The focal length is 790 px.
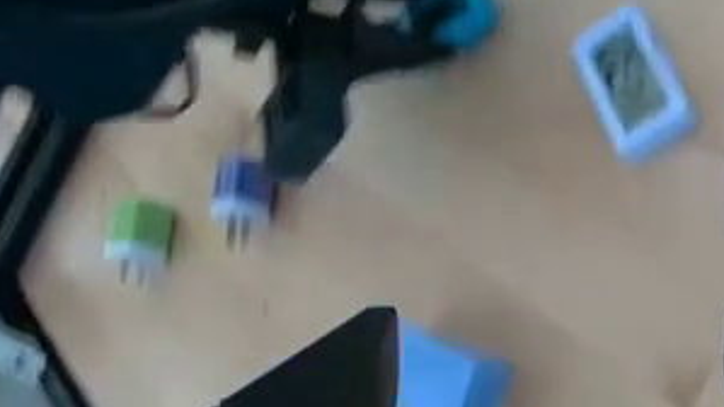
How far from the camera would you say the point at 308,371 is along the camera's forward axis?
0.085m

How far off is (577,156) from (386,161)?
4.78 inches

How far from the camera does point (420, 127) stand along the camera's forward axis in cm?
42.6

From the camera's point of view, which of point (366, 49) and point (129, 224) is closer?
point (366, 49)

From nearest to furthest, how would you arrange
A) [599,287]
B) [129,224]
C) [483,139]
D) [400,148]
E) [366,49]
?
[599,287], [366,49], [483,139], [400,148], [129,224]

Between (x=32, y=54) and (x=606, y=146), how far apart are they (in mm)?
224

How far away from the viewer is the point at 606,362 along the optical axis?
0.313 m

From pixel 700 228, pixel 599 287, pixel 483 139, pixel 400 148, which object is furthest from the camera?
pixel 400 148

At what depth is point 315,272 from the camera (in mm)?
453

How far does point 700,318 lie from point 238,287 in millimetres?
293

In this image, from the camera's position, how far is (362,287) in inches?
16.73

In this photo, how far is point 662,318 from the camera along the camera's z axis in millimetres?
300

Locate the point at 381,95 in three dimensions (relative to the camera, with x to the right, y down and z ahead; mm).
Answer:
(12, -61, 454)

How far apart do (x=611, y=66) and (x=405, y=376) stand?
165 mm

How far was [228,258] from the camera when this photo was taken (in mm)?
513

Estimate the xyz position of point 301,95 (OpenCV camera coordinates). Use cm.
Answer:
(-2.3, -4.3, 32.0)

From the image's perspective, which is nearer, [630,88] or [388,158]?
[630,88]

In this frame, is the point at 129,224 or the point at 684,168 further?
the point at 129,224

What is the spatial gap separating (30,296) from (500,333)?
1.533 feet

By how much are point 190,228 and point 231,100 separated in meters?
0.091

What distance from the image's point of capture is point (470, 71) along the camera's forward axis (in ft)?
1.344

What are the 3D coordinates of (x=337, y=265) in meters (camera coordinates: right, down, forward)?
(-0.012, 0.034, 0.442)

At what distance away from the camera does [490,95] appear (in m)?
0.396
